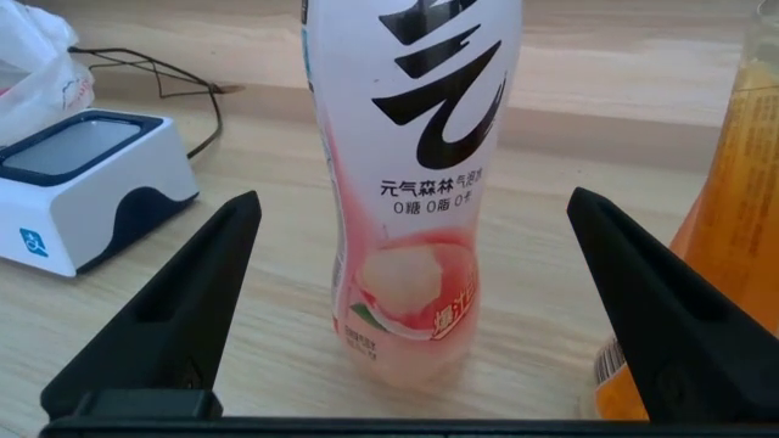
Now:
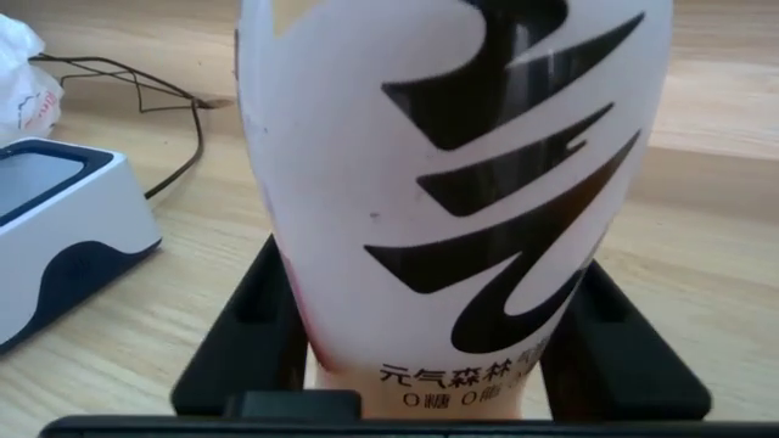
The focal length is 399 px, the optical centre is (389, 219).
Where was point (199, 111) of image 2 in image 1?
[215, 95]
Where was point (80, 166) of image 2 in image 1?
[138, 128]
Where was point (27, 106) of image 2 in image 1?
[69, 90]
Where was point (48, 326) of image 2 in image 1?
[120, 252]
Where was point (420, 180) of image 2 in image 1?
[396, 60]
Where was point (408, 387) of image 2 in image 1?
[396, 197]
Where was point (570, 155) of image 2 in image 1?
[462, 48]
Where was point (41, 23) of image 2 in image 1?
[66, 19]
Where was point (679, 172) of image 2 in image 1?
[639, 137]
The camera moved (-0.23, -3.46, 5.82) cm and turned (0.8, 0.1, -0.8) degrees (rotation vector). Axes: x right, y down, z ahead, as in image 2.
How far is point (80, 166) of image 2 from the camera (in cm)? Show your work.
Same point in image 1: (138, 128)
Lens distortion: small
Corrected for the turn = (138, 128) rotated by (-0.8, -0.1, 0.8) degrees = (139, 130)
Parallax in x = 139 - 80 = 59 px
Pixels from centre = 139 - 389 = -250 px
Depth = (focal length * move right - pixels from centre * move ahead) / parallax = (399 * (-0.23) - (-250) * 5.82) / 59 = (-91.77 - (-1455)) / 59 = 1363.23 / 59 = 23.1 cm
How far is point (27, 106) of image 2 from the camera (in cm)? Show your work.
Same point in image 1: (69, 90)
Lens distortion: small
Corrected for the turn = (69, 90) rotated by (-0.8, -0.1, 0.8) degrees = (71, 92)
Parallax in x = 71 - 27 = 44 px
Pixels from centre = 71 - 389 = -318 px
Depth = (focal length * move right - pixels from centre * move ahead) / parallax = (399 * (-0.23) - (-318) * 5.82) / 44 = (-91.77 - (-1850.76)) / 44 = 1758.99 / 44 = 40.0 cm
